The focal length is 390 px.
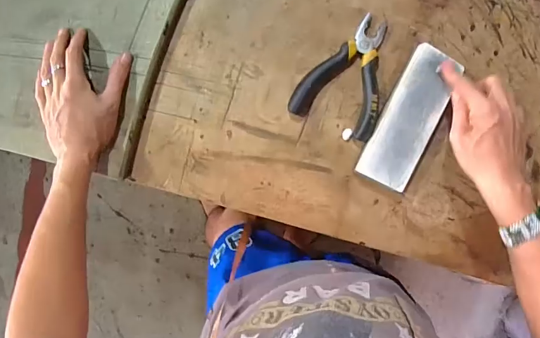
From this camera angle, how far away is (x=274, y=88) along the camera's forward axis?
46.3 centimetres

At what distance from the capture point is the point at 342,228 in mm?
475

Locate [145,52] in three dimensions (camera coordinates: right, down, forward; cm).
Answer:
(-15.2, -14.3, 43.6)

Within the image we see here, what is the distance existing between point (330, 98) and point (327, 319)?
10.55 inches

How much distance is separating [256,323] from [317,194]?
0.185m

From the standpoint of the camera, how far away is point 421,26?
17.67 inches

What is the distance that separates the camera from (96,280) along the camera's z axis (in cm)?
133.2

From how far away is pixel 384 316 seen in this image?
324 mm

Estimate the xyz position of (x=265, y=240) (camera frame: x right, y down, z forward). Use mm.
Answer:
(-7, 115, 631)

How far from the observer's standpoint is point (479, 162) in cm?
35.4

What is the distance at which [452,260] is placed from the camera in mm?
475

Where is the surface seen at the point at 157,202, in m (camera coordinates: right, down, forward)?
(-0.381, 0.096, 1.281)

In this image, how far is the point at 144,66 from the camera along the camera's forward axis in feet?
1.441

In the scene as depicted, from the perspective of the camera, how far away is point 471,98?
1.221 feet
